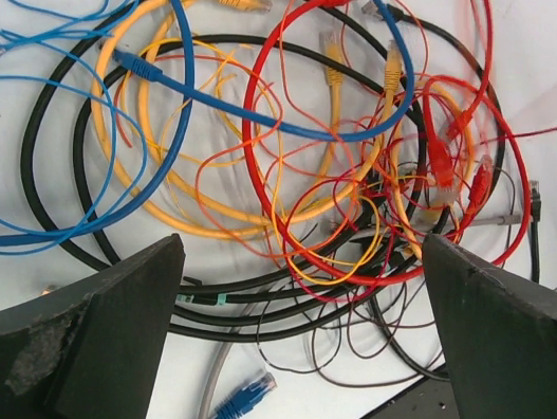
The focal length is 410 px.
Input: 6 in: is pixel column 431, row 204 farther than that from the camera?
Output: yes
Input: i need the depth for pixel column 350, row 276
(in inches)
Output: 11.6 in
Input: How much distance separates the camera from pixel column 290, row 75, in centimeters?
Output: 31.7 cm
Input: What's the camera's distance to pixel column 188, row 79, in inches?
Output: 10.3 in
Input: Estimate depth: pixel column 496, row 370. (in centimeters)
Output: 9.1 cm
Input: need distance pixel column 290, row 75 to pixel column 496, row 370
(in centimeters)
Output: 26.9 cm
